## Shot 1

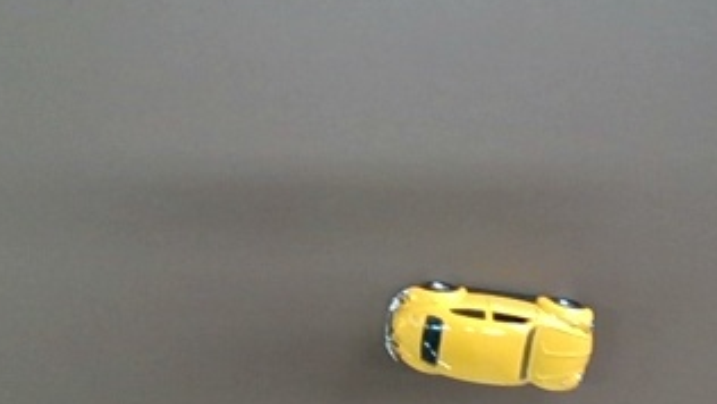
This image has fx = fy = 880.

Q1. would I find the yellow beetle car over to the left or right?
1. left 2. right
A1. 2

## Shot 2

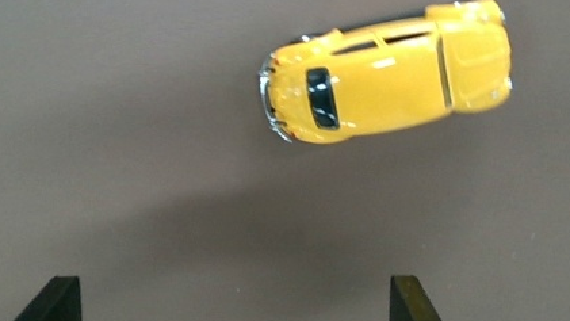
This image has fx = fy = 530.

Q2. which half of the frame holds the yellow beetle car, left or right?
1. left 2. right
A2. 2

